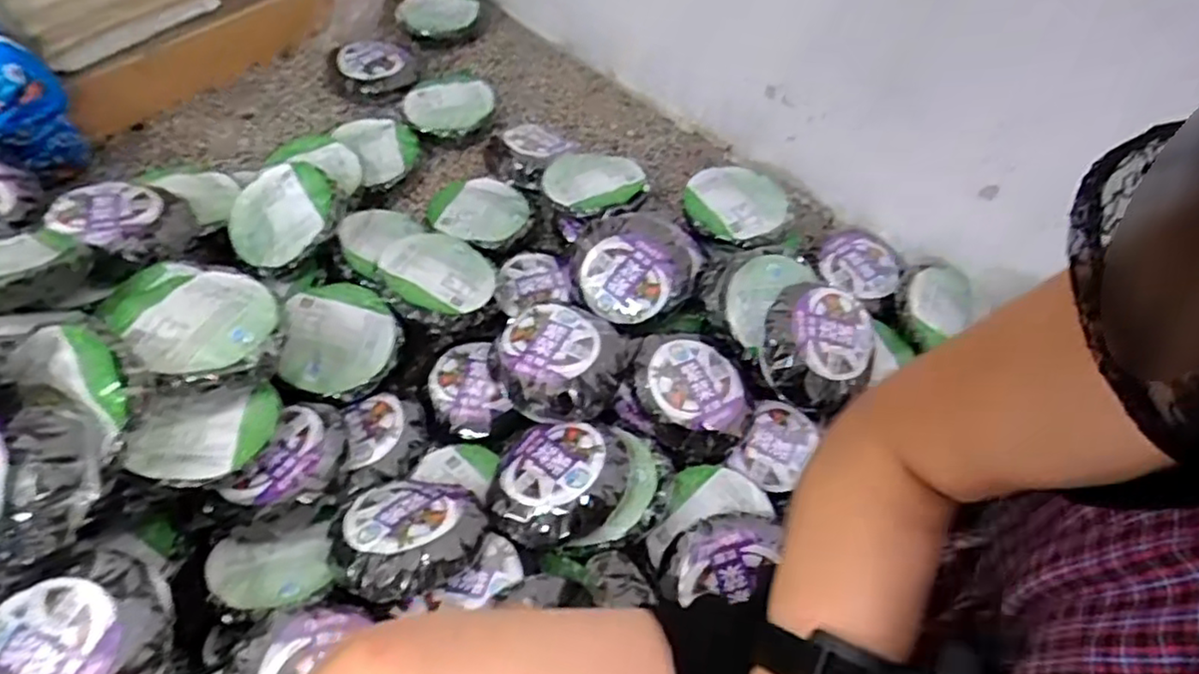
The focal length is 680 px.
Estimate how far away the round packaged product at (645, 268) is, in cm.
91.1
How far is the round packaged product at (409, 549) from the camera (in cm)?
68.9
